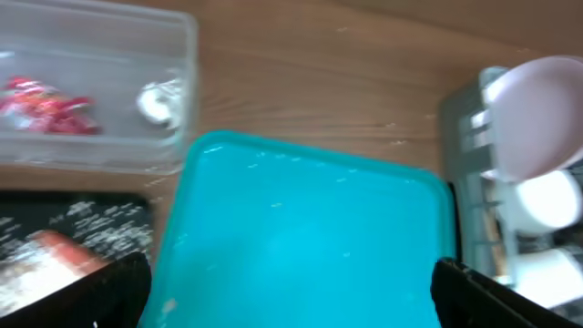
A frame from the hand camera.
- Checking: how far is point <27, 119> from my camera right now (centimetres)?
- 38.7 centimetres
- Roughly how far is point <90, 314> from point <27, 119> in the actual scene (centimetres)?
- 44.9 centimetres
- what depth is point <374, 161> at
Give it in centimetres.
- 47.3 centimetres
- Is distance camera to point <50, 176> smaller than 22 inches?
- yep
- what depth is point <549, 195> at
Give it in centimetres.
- 41.4 centimetres
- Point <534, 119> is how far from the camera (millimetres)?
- 442 millimetres
